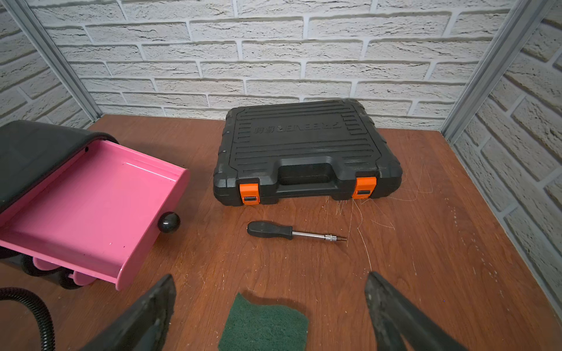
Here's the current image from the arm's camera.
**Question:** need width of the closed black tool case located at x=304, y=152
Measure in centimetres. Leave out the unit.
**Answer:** 35

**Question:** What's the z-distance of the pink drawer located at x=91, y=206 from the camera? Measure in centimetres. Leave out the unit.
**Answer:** 29

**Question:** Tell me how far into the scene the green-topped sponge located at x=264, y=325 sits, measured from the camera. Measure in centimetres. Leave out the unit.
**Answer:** 27

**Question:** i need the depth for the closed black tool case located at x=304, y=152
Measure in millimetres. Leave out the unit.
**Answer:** 411

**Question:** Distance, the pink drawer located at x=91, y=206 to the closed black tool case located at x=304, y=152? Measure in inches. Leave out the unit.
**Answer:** 14

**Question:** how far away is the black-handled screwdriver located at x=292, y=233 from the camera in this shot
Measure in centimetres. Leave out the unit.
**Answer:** 37

